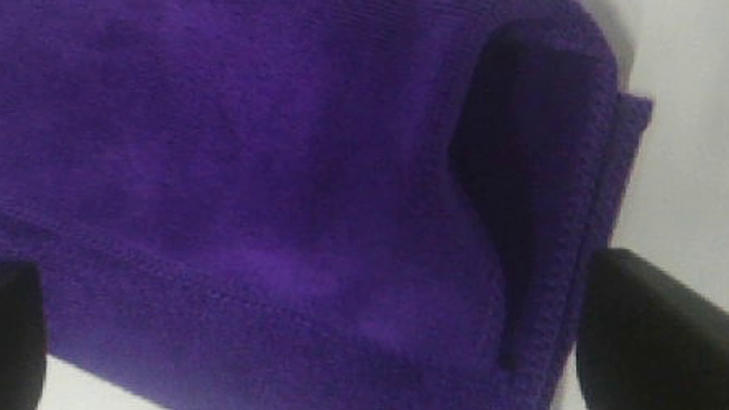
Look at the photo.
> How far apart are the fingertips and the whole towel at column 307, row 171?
0.065 m
